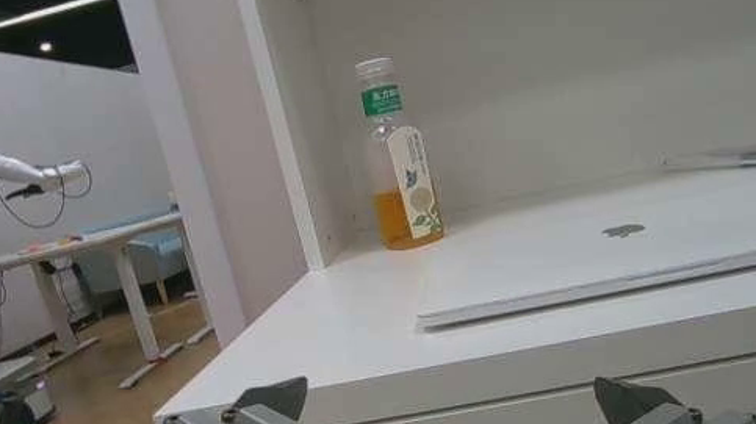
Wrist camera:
The span of the bottle from edge to edge is six centimetres.
The distance of the bottle @ (406,204) from the green label @ (381,99) is about eleven centimetres.
In this image, the depth of the bottle is roughly sixty-four centimetres.
The estimate for the length of the bottle is nineteen centimetres.
